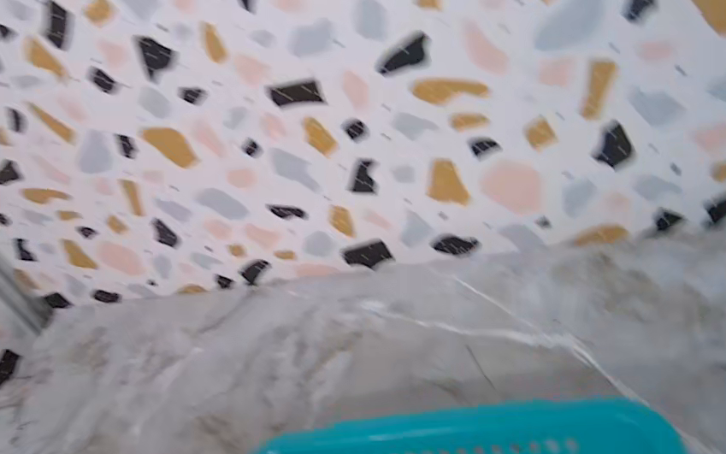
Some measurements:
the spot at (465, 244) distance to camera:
621 mm
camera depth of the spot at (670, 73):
479 mm
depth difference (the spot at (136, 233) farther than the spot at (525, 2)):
232 mm
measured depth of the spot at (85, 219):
702 mm
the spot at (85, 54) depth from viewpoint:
562 mm
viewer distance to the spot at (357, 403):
510 mm
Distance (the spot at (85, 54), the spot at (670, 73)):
522 mm
